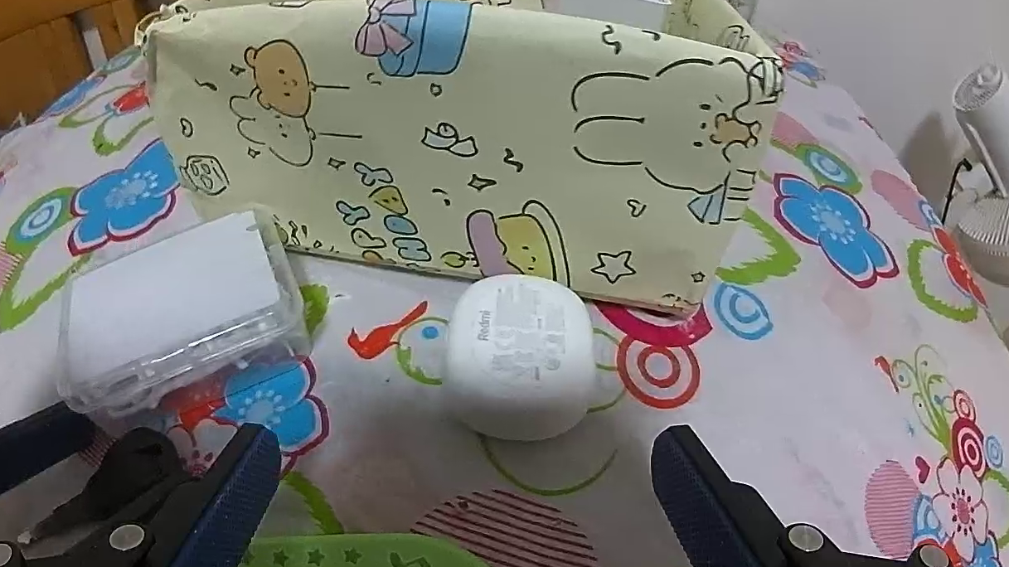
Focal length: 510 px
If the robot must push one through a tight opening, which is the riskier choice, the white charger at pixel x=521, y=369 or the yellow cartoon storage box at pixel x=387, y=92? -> the yellow cartoon storage box
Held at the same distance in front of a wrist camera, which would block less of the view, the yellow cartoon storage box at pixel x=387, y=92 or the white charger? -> the white charger
